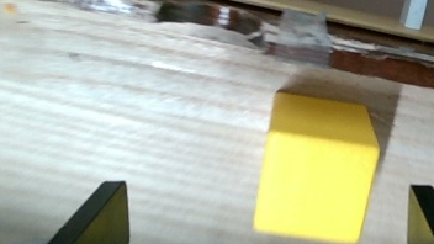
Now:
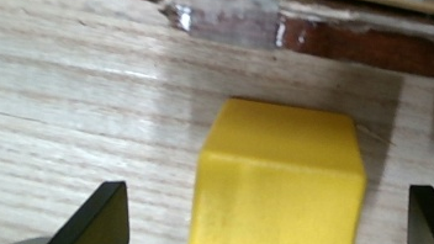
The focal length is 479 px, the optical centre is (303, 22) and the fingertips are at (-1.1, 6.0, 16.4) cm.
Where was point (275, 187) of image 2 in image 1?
[318, 156]
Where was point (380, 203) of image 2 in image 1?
[385, 169]
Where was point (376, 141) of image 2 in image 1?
[383, 124]
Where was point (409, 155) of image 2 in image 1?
[407, 134]
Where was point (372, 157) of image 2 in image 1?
[381, 135]
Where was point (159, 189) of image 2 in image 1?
[223, 157]
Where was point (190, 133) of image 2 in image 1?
[248, 117]
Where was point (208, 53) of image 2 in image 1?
[263, 60]
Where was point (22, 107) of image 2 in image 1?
[124, 97]
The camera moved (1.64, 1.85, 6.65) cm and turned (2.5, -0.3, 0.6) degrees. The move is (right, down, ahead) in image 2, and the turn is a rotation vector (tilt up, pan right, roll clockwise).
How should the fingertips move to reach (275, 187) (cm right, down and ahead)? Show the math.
Match in image 1: (318, 156)
Lens distortion: small
Without the rotation = (318, 156) rotated by (-2.5, 0.3, -0.6) degrees = (322, 179)
Parallax in x = 322 - 275 = 47 px
Pixels from centre = 322 - 303 = 19 px
Depth = (focal length * move right - pixels from centre * move ahead) / parallax = (479 * 1.64 - 19 * 6.65) / 47 = (785.56 - 126.35) / 47 = 659.21 / 47 = 14.0 cm
Right of the camera = (x - centre x) * depth / focal length = (275 - 303) * 14.0 / 479 = -0.8 cm
Down from the camera = (y - centre y) * depth / focal length = (187 - 22) * 14.0 / 479 = 4.8 cm
From the fingertips = (right, down, depth) - fingertips = (-0.8, 4.8, 14.0) - (-1.1, 6.0, 16.4) = (0.3, -1.2, -2.4) cm
Between the fingers? maybe
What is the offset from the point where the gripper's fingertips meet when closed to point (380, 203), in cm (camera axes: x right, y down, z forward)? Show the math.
Match in image 1: (385, 169)
Lens distortion: small
Without the rotation = (385, 169) rotated by (-2.5, 0.3, -0.6) degrees = (390, 191)
Parallax in y = 191 - 203 = -12 px
Pixels from centre = 191 - 22 = 169 px
Depth = (focal length * move down - pixels from centre * move ahead) / parallax = (479 * 1.85 - 169 * 6.65) / (-12) = (886.15 - 1123.85) / (-12) = -237.7 / (-12) = 19.8 cm
Right of the camera = (x - centre x) * depth / focal length = (380 - 303) * 19.8 / 479 = 3.2 cm
Down from the camera = (y - centre y) * depth / focal length = (203 - 22) * 19.8 / 479 = 7.5 cm
From the fingertips = (right, down, depth) - fingertips = (3.2, 7.5, 19.8) - (-1.1, 6.0, 16.4) = (4.3, 1.5, 3.4) cm
Between the fingers? no
